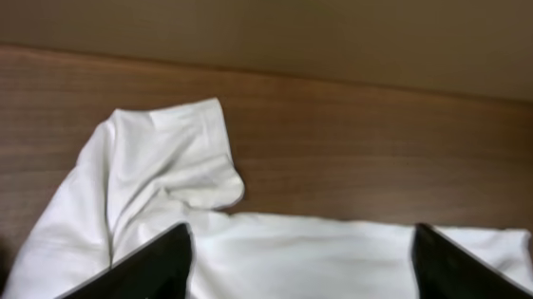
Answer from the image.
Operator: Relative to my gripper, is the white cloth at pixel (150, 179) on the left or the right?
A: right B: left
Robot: B
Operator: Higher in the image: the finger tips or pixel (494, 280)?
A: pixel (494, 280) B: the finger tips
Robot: B
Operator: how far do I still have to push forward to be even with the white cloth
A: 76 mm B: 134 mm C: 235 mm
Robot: B
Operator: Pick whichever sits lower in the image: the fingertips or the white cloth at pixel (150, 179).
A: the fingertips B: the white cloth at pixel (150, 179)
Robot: A
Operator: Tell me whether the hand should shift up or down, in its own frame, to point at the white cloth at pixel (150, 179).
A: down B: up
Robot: A
